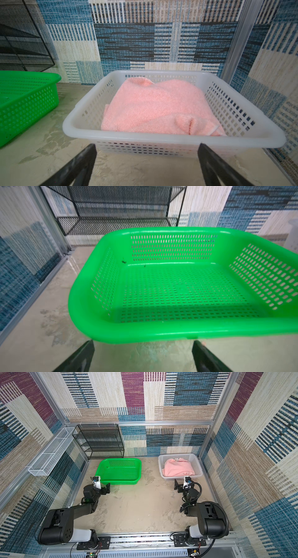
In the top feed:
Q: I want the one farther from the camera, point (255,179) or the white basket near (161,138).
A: point (255,179)
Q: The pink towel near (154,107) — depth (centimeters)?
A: 20.6 centimeters
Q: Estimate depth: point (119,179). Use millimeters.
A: 196 millimeters
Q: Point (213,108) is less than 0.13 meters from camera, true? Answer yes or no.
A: no
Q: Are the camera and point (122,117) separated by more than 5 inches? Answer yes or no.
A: yes
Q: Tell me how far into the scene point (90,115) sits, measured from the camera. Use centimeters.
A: 22.9 centimeters
